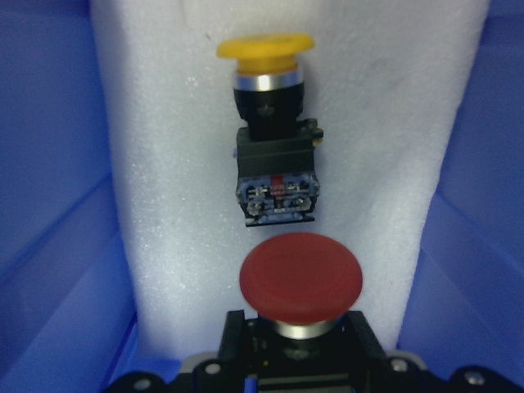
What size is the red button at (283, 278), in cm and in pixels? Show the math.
True size: about 4.4 cm
Endpoints: (240, 278), (362, 278)
Size in the image = 362 - 240 = 122 px
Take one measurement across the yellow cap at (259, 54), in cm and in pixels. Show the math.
True size: about 3.1 cm
Endpoints: (225, 58), (304, 50)
Size in the image = sqrt((304 - 225)^2 + (58 - 50)^2) = 79 px
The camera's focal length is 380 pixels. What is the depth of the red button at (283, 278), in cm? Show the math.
Distance = focal length * true size / size in the image = 380 * 4.4 / 122 = 13.7 cm
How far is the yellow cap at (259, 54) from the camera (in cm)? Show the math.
Distance = focal length * true size / size in the image = 380 * 3.1 / 79 = 14.9 cm
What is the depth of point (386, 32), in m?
0.173
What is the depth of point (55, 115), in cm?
14.7
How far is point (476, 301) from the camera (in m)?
0.165
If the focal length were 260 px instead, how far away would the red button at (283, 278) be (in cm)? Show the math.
Distance = focal length * true size / size in the image = 260 * 4.4 / 122 = 9.4 cm
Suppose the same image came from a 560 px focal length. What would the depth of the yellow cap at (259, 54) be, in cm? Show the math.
Distance = focal length * true size / size in the image = 560 * 3.1 / 79 = 22.0 cm
